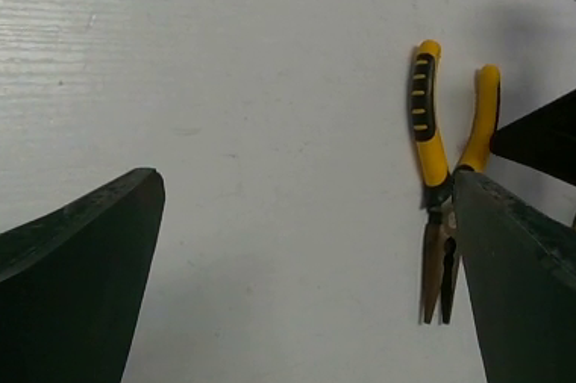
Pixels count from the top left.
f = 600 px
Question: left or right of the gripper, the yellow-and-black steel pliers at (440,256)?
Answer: right

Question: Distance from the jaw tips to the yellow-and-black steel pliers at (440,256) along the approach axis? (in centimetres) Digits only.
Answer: 7.5

